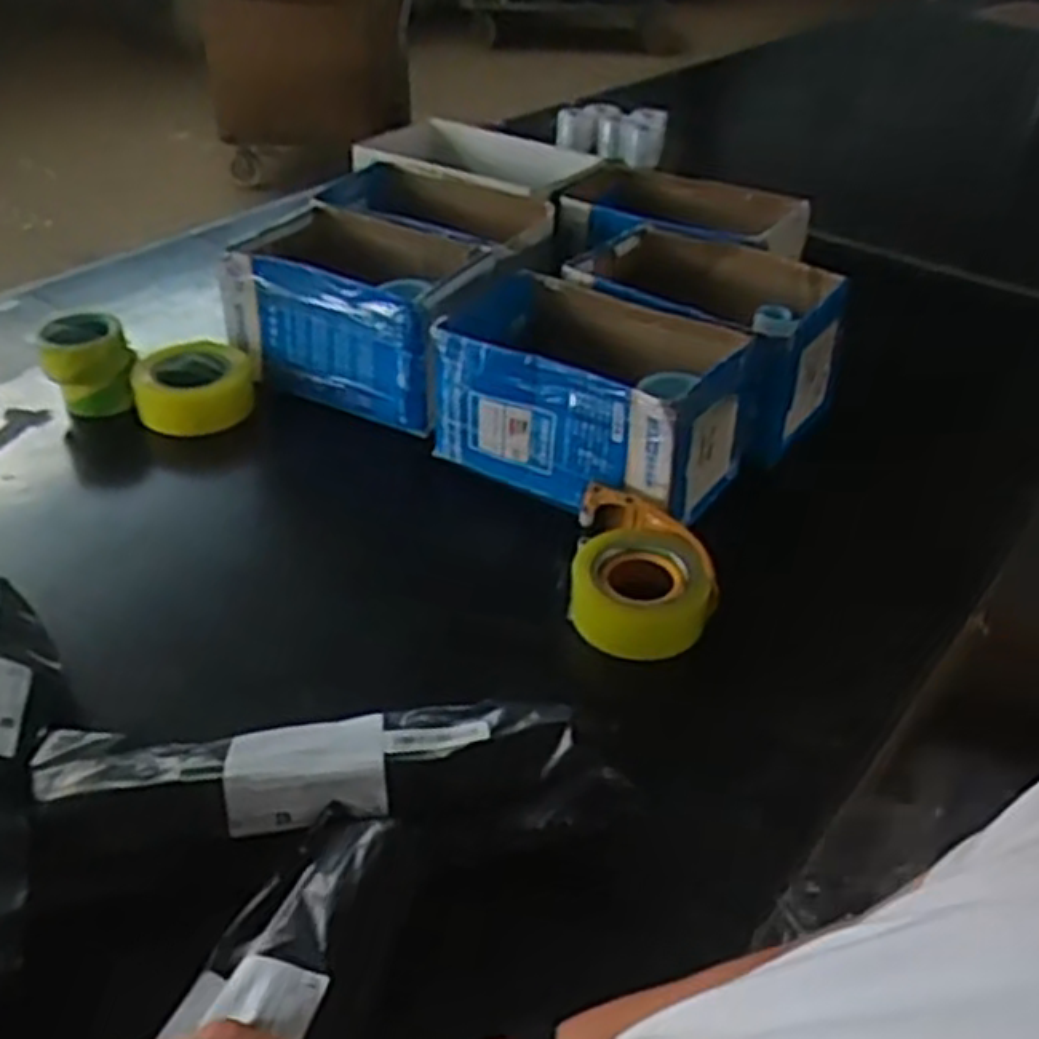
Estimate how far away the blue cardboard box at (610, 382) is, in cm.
104.2
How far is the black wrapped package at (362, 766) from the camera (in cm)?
68.8
